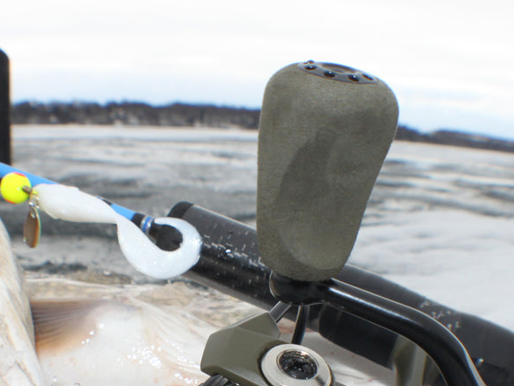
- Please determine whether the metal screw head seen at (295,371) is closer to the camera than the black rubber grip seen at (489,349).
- yes
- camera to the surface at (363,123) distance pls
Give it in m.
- approximately 0.111m
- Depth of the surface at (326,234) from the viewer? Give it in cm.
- approximately 11.7cm
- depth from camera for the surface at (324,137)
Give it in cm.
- approximately 11.1cm
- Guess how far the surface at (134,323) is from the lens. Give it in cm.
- approximately 28.8cm
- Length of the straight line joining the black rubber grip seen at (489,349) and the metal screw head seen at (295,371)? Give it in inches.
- approximately 4.6in
